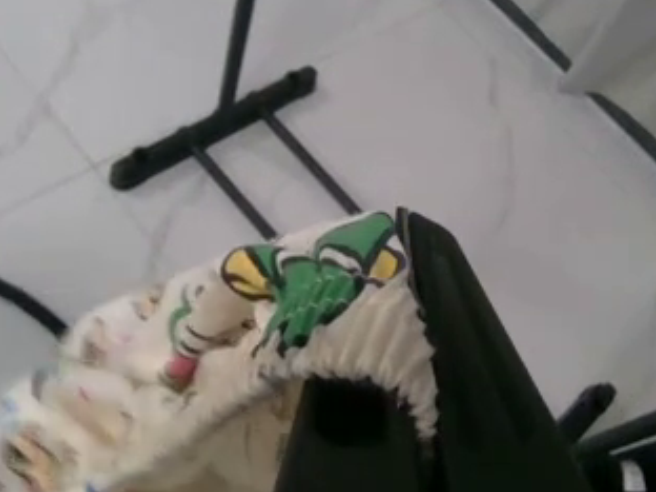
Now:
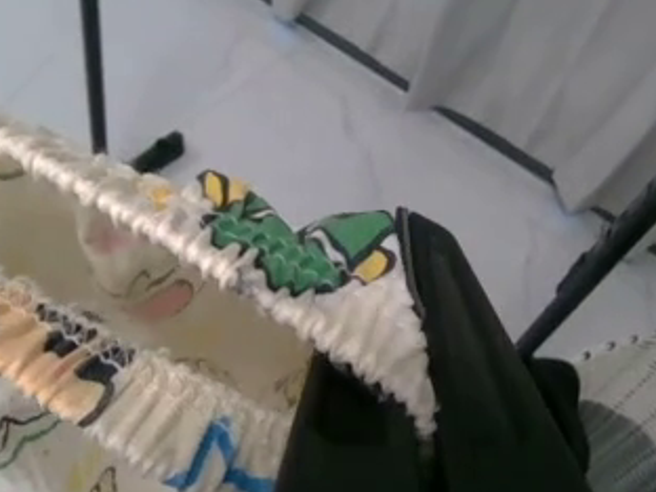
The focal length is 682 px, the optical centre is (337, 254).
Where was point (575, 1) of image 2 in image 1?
out of view
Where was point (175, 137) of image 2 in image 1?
[308, 73]
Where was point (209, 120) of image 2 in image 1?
[345, 61]
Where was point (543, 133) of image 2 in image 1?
out of view
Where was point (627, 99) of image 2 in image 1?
out of view
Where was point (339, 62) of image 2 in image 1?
[495, 22]
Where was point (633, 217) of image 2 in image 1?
out of view
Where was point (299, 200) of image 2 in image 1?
[426, 170]
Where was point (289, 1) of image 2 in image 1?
out of view
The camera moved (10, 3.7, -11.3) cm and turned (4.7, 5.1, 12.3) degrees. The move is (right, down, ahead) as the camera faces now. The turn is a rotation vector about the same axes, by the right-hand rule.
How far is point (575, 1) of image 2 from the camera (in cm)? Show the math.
In image 1: out of view, so can't triangulate
Estimated depth: about 130.1 cm
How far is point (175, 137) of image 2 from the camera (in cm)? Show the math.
In image 1: (308, 73)
Lens distortion: small
With the camera's turn undone = (308, 73) rotated by (-4.7, -5.1, -12.3) degrees = (216, 146)
Disparity in x = 216 - 175 = 41 px
Pixels from centre = 216 - 337 = -121 px
Depth = (focal length * move right - pixels from centre * move ahead) / disparity = (682 * 10 - (-121) * (-11.3)) / 41 = (6820 - 1367.3) / 41 = 5452.7 / 41 = 133.0 cm
